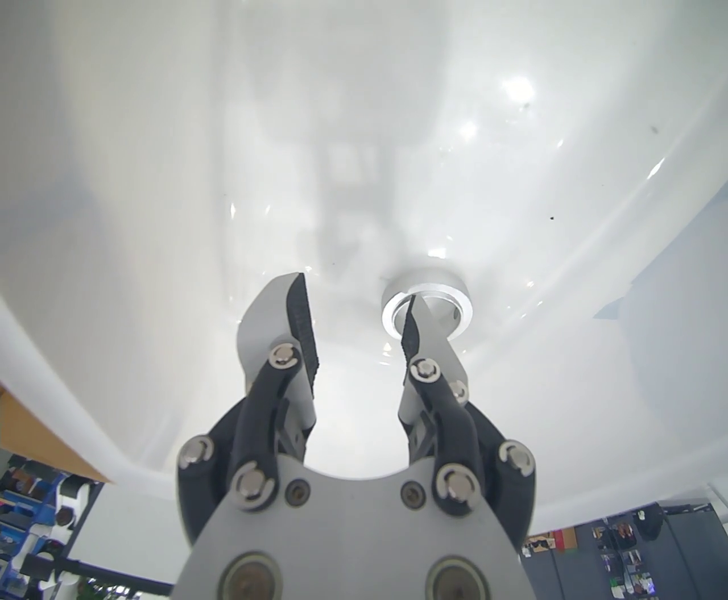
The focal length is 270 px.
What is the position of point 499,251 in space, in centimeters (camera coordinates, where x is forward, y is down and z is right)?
(13.3, -2.6, 7.2)

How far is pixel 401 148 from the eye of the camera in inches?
4.21

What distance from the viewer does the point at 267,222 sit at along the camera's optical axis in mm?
134

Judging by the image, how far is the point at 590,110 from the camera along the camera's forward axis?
0.091 metres

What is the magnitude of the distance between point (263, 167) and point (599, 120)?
133 mm

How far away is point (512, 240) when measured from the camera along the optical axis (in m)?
0.129

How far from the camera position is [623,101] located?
0.088 metres

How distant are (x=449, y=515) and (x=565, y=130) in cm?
13.2

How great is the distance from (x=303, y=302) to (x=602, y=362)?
0.716 feet

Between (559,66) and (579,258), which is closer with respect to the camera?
(559,66)

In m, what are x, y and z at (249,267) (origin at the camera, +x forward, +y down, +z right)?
(0.153, -0.021, -0.059)

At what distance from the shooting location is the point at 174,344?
20.8 centimetres

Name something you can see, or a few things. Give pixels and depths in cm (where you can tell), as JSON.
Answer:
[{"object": "table", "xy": [171, 171], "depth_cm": 11.9}, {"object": "ring", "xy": [429, 279]}]

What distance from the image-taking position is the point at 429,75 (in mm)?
91

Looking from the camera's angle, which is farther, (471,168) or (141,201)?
(141,201)

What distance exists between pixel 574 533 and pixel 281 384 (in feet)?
16.490

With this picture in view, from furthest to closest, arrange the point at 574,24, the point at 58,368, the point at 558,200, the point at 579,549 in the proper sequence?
1. the point at 579,549
2. the point at 58,368
3. the point at 558,200
4. the point at 574,24

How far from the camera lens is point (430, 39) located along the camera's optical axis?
0.084 meters
